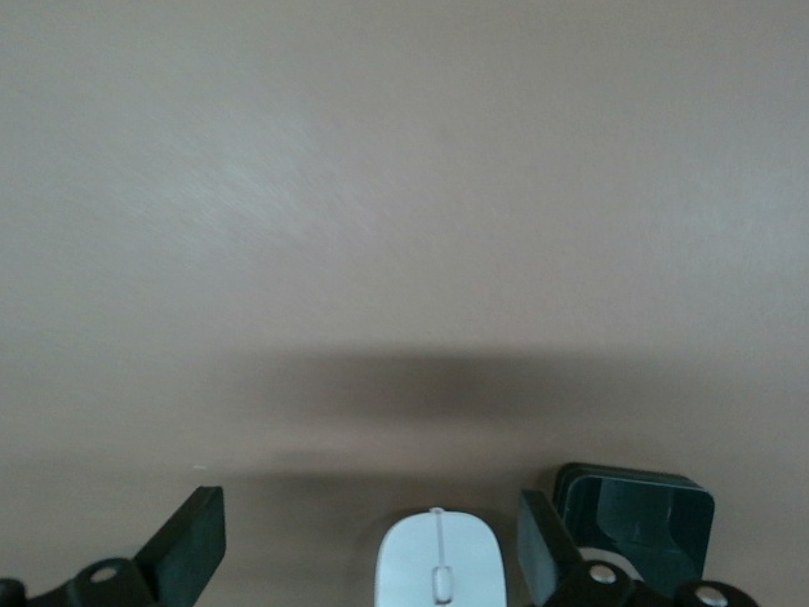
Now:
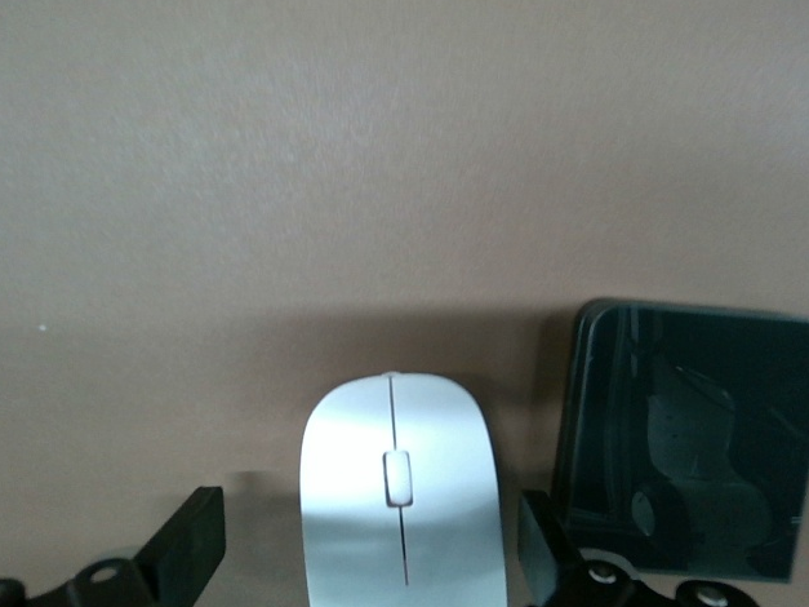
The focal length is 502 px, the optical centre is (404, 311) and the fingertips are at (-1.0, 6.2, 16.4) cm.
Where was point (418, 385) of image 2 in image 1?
[457, 521]
